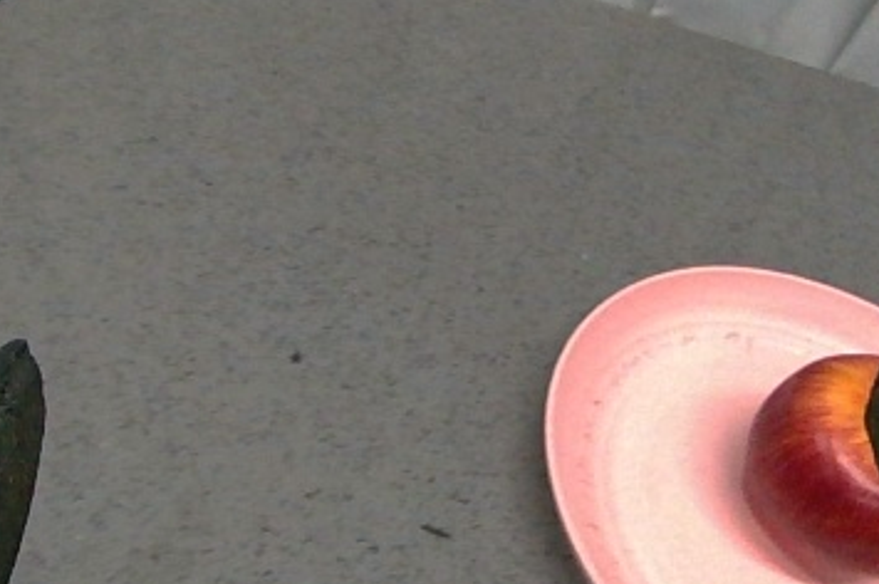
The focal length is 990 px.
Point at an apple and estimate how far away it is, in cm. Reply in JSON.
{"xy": [810, 481], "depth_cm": 34.7}
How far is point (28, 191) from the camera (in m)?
0.479
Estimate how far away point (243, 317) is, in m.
0.439
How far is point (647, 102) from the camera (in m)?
0.615
